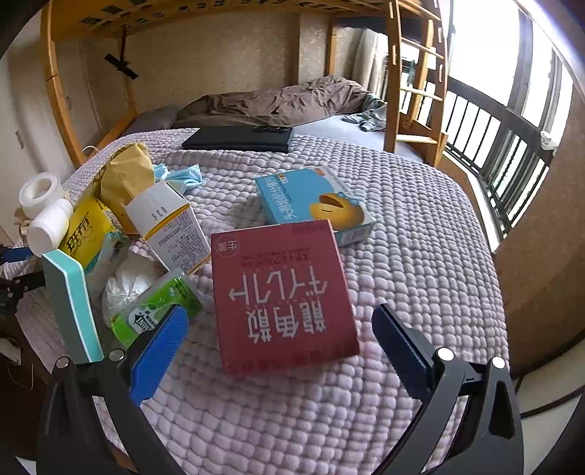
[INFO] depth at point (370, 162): 28.0 centimeters
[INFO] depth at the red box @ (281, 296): 12.4 centimeters
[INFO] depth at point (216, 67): 164.5 centimeters
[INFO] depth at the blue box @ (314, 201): 18.9 centimeters
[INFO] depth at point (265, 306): 12.2 centimeters
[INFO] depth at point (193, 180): 22.7 centimeters
